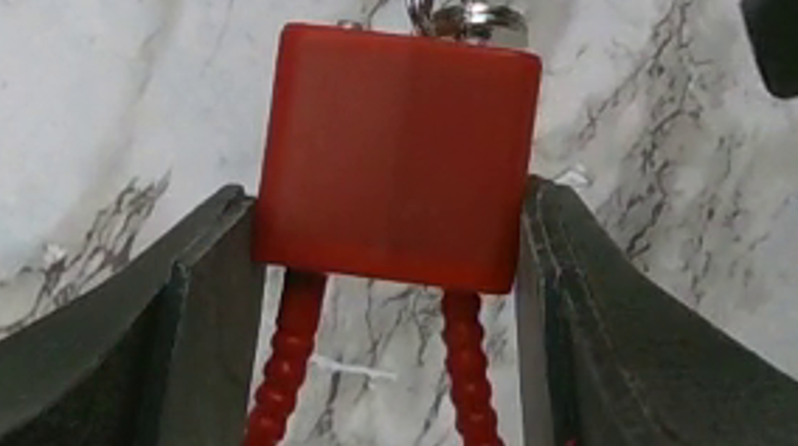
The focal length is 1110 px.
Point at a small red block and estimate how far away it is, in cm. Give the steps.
Position in the image: (394, 169)
Endpoints: (267, 141), (527, 175)
Apparent span = √((527 - 267)² + (175 - 141)²) = 262 px
Physical span ≈ 3.2 cm
Distance = focal length × physical span / apparent span = 1110 × 3.2 / 262 = 13.6 cm
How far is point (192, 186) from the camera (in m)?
0.317
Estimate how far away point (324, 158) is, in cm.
13.3
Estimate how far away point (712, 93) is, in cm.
31.8
